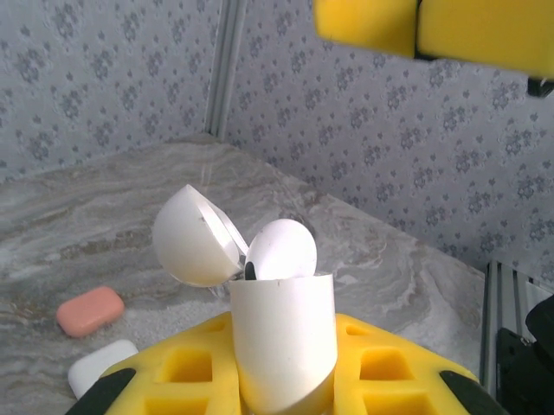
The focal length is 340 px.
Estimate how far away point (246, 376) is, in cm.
6.1
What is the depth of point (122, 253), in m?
0.455
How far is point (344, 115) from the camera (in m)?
0.756
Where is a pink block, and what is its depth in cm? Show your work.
Location: (97, 307)
Opposite edges: (81, 294), (98, 328)
Size in pixels = √((98 - 81)² + (328 - 294)²) = 38 px
True size ≈ 4.1 cm
Distance = focal length · true size / size in pixels = 340 · 4.1 / 38 = 36.7 cm
